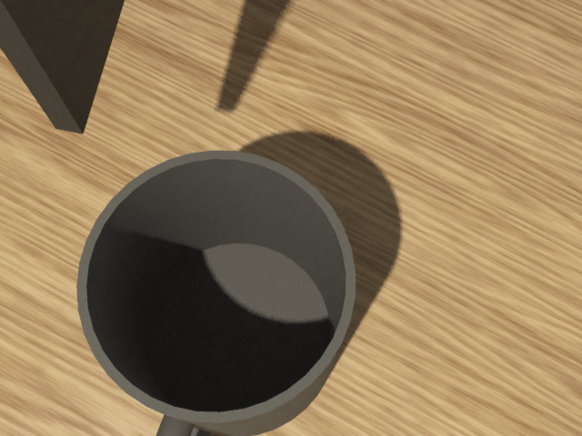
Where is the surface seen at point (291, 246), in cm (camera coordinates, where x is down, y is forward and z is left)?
(1.2, 33.0, 0.0)

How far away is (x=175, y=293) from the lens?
34.6 cm

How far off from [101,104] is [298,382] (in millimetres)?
196

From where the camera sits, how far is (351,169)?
1.205 feet

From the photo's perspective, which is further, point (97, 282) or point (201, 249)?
point (201, 249)

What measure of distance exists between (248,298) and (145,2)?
0.515ft

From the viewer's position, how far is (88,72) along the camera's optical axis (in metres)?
0.22

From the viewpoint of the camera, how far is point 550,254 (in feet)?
1.17

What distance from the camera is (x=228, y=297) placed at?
1.133 ft

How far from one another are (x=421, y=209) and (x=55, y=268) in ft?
0.54

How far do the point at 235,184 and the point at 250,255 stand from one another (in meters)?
0.08

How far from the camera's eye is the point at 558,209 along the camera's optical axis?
0.36 metres

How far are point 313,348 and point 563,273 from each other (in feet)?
0.38

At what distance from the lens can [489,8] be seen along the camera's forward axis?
393 mm

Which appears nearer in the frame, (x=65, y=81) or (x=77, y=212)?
(x=65, y=81)

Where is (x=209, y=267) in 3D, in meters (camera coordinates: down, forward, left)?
(0.021, 0.349, 0.035)

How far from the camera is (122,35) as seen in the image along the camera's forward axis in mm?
388

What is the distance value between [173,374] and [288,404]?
10.1cm

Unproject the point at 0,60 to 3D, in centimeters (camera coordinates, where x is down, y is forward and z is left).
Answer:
(-7.5, 38.4, 13.8)

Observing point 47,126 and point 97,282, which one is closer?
point 97,282

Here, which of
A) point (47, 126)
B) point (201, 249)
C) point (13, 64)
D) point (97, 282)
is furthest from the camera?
point (47, 126)

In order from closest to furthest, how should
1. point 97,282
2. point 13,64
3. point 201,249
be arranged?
point 13,64 < point 97,282 < point 201,249

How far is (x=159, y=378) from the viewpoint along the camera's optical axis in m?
0.34
